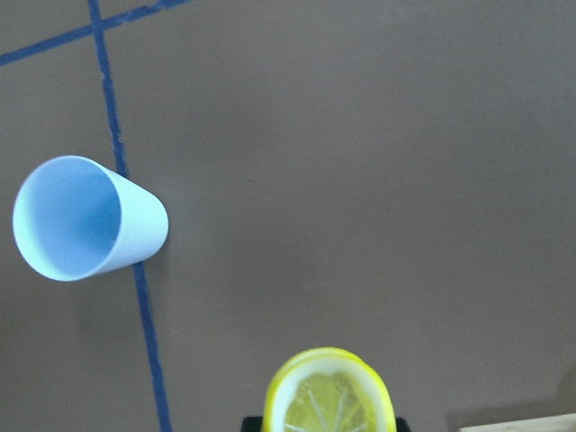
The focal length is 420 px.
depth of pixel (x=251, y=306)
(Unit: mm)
Around 318 mm

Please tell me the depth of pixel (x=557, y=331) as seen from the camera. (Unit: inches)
Around 11.1 in

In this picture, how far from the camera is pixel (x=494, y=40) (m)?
Around 0.302 m

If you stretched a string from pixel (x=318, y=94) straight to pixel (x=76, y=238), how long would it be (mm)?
Around 212 mm

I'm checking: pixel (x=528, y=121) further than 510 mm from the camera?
No

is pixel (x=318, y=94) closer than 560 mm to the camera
Yes

